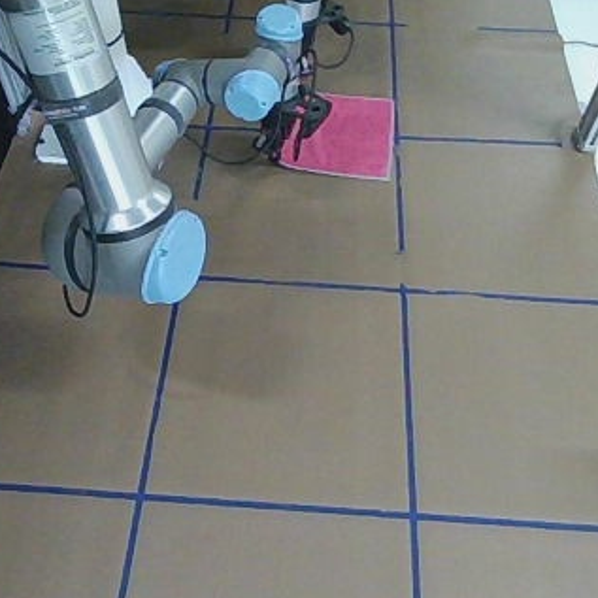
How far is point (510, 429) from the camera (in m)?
1.083
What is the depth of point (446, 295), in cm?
122.8
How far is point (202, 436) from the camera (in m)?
1.074
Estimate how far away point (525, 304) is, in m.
1.218
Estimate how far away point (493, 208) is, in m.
1.349
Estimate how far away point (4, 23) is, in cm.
68.0
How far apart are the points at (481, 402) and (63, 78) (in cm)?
78.5
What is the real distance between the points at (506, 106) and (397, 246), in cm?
48.5
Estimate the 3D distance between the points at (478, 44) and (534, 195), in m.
0.486
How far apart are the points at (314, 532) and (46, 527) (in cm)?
38.5
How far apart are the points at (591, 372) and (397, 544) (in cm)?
44.6
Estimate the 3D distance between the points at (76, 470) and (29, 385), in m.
0.176
